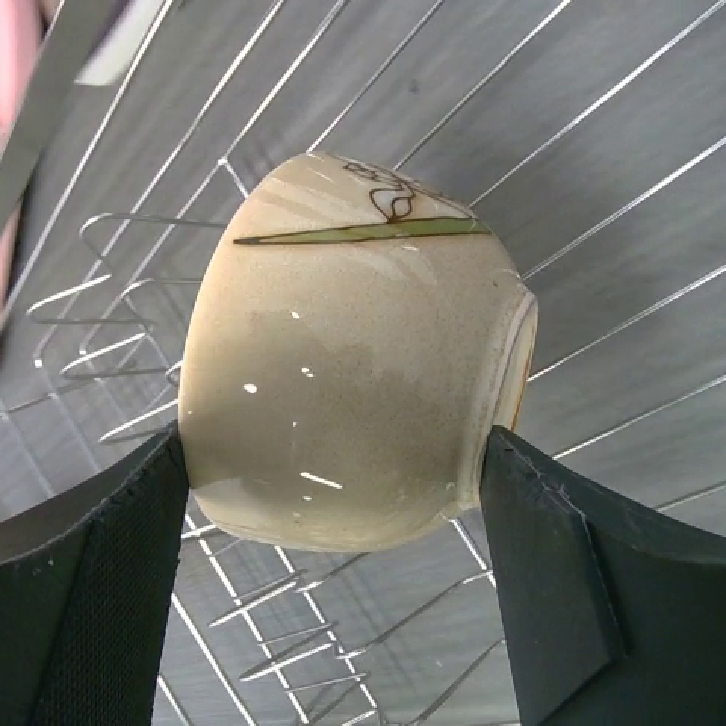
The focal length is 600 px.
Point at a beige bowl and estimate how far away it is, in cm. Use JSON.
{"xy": [362, 325], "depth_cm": 12.4}
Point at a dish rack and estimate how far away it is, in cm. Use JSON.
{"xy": [386, 639], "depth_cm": 32.0}
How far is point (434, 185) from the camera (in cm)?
23.5
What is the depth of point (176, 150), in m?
0.30
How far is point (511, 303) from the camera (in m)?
0.13
